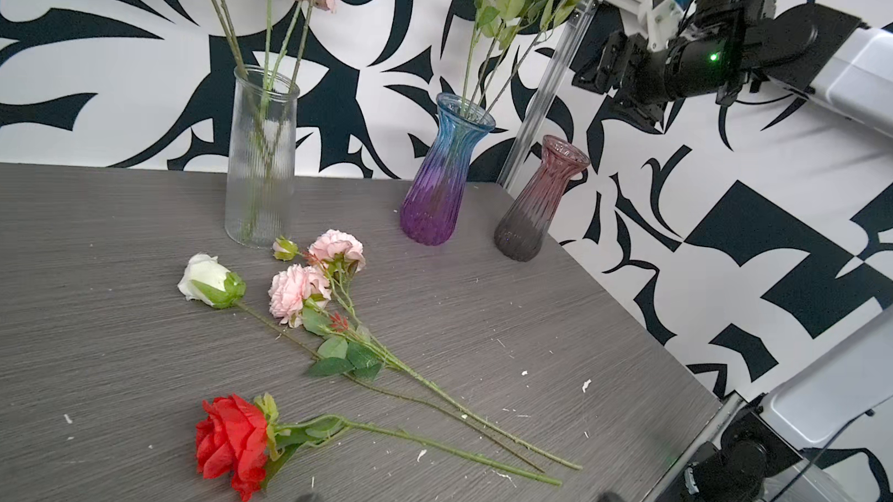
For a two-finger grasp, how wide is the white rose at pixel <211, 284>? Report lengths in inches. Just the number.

1.7

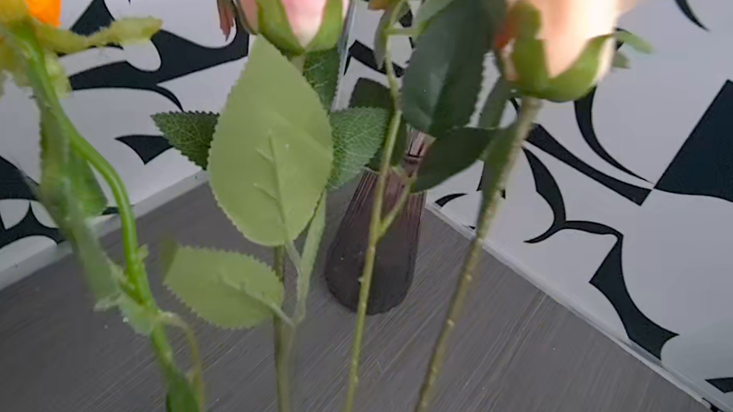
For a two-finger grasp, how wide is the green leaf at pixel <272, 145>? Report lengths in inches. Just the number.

1.7

